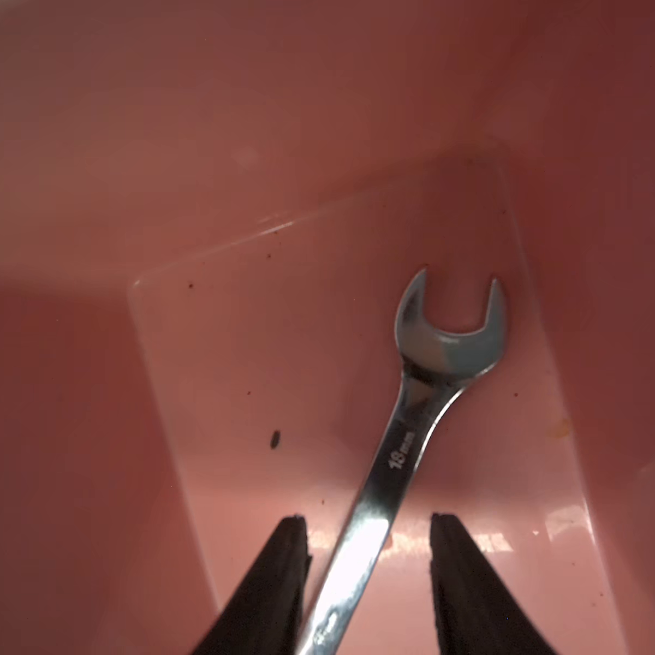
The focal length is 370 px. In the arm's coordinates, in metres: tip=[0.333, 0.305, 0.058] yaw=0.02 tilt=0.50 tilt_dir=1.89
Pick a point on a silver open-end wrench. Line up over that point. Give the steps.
Silver open-end wrench: at (446, 360)
Spot straight below the gripper: (362, 482)
Error right in the image ~ 0.029 m
Error up in the image ~ 0.040 m
Image right, in the arm's axes = (cos(yaw), sin(yaw)) = (cos(0.02), sin(0.02)) = (1.000, 0.020)
Image up, in the arm's axes = (-sin(yaw), cos(yaw)) = (-0.020, 1.000)
Move = error right * image right + error up * image up = 0.029 * (1.000, 0.020) + 0.040 * (-0.020, 1.000) = (0.028, 0.041) m
New position = tip + move = (0.333, 0.305) + (0.028, 0.041) = (0.361, 0.346) m
Length of the move = sqrt(0.028**2 + 0.041**2) = 0.050 m
Lined up before moving (within 0.02 m)? 0.050 >= 0.02, so no
